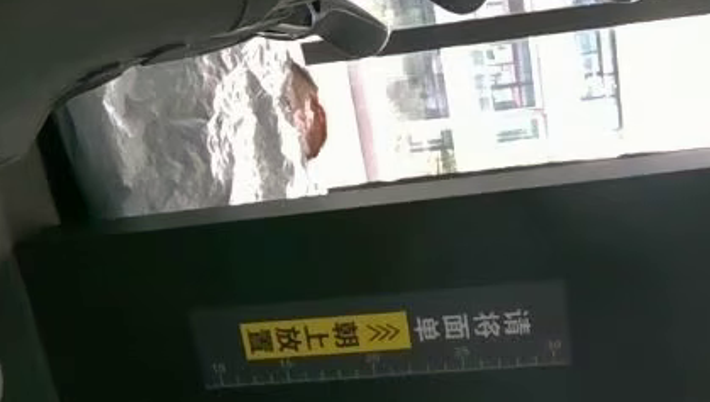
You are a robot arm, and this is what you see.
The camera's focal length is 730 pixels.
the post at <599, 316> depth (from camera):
32.3 cm
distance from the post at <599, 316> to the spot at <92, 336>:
25.8 cm
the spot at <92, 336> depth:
40.2 cm
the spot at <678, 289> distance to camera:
31.0 cm
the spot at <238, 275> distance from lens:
37.1 cm
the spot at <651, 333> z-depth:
31.8 cm
